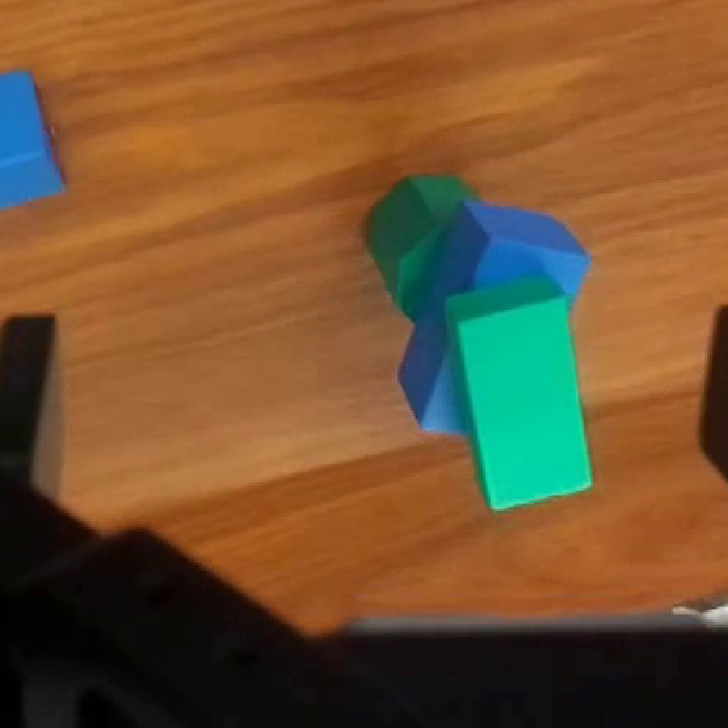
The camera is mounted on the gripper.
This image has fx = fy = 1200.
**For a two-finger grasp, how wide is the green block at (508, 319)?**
1.2 inches

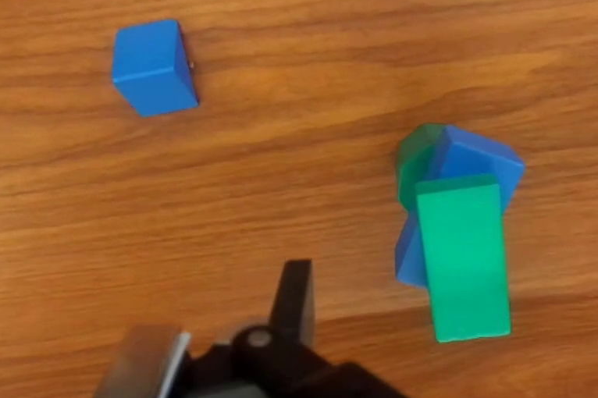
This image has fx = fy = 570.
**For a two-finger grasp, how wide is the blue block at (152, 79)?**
1.3 inches

